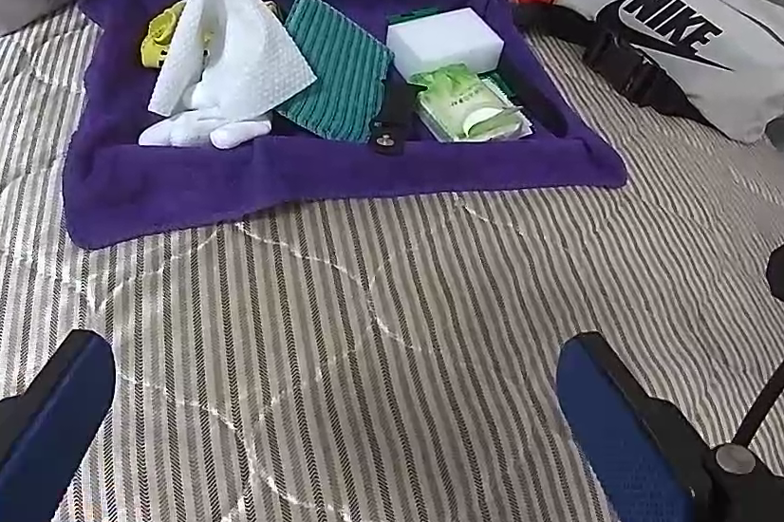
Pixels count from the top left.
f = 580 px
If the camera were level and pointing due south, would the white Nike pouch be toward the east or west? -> west
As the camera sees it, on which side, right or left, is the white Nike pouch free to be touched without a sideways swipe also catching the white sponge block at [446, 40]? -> right
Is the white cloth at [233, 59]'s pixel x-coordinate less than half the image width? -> yes
